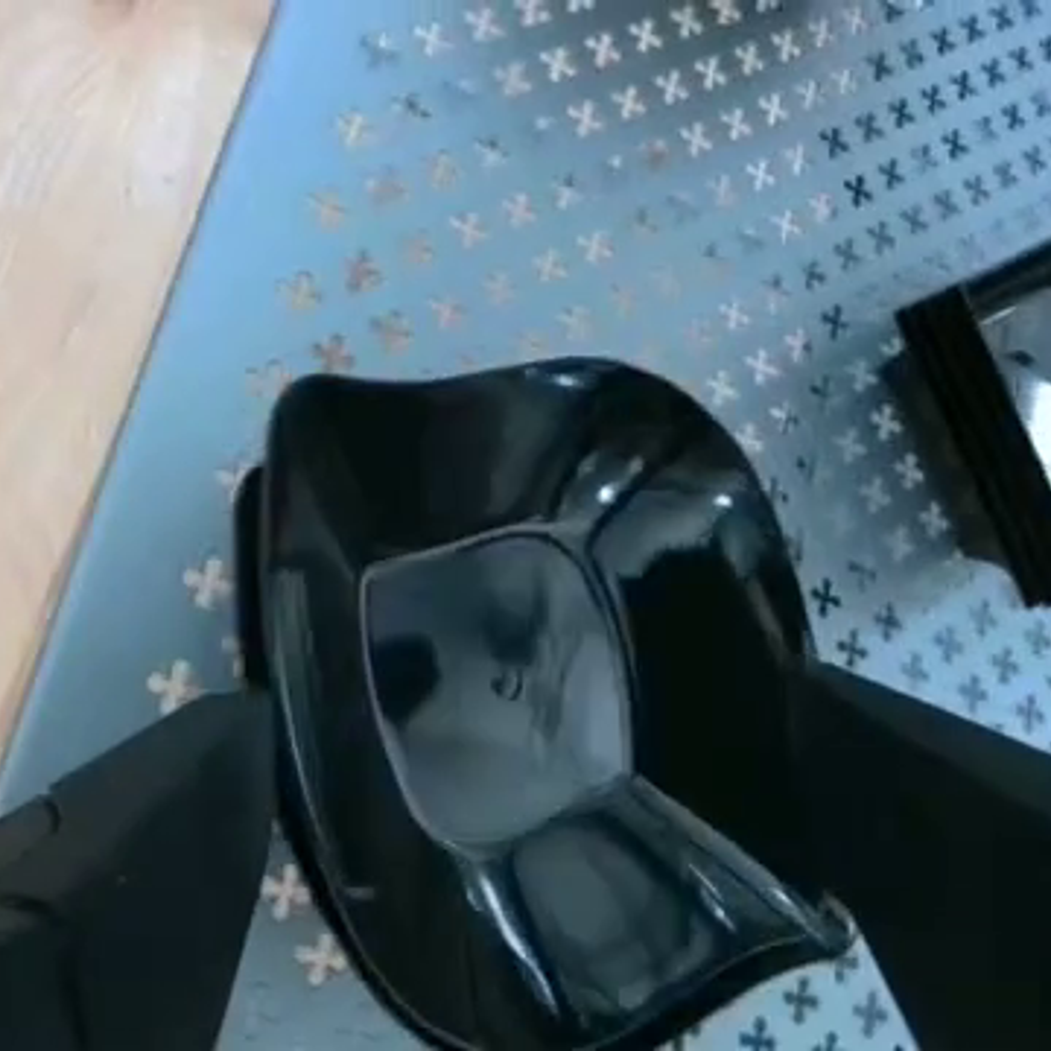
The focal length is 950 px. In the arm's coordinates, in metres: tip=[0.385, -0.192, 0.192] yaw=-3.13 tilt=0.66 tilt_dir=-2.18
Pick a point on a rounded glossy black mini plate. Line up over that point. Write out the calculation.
Rounded glossy black mini plate: pixel (506, 684)
Going straight down, the gripper lands at: (467, 701)
Error right in the image: about 0.005 m
Error up in the image: about 0.002 m
Image right, in the arm's axes = (cos(yaw), sin(yaw)) = (cos(-3.13), sin(-3.13)) = (-1.000, -0.012)
Image up, in the arm's axes = (-sin(yaw), cos(yaw)) = (0.012, -1.000)
Move = error right * image right + error up * image up = 0.005 * (-1.000, -0.012) + 0.002 * (0.012, -1.000) = (-0.005, -0.002) m
New position = tip + move = (0.385, -0.192) + (-0.005, -0.002) = (0.380, -0.194) m
Distance to move = sqrt((-0.005)^2 + (-0.002)^2) = 0.005 m
Lined up before moving (within 0.02 m)? 0.005 < 0.02, so yes
